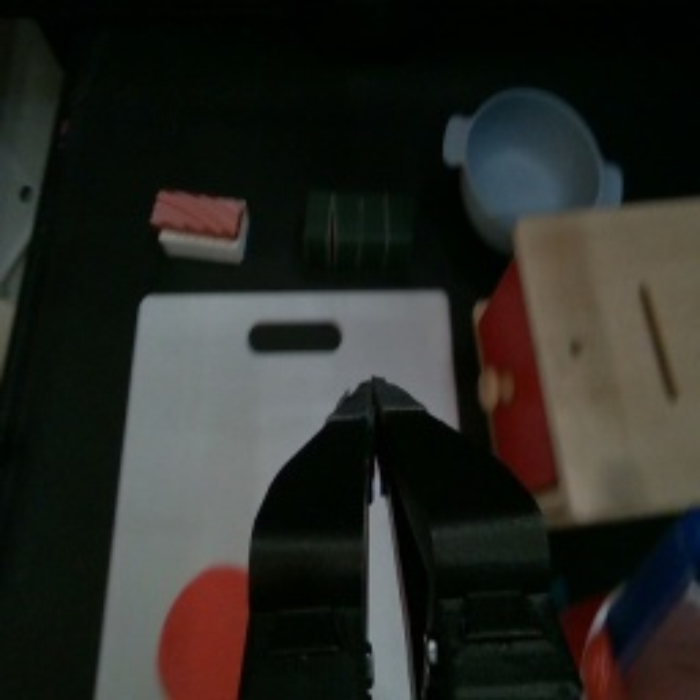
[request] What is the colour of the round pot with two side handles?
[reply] The pot is light blue.
[request] Tell which is farther away: the black worktop @ column 274, row 124 or the pale wooden box @ column 627, row 324.
[reply] the black worktop
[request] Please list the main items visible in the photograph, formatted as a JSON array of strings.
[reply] ["cutting board", "two-handled pot", "pink and white toy food piece", "dark green block with pale stripes", "wooden box with a red panel and a knob", "flat red round shape", "black gripper"]
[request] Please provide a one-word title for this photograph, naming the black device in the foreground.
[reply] Gripper
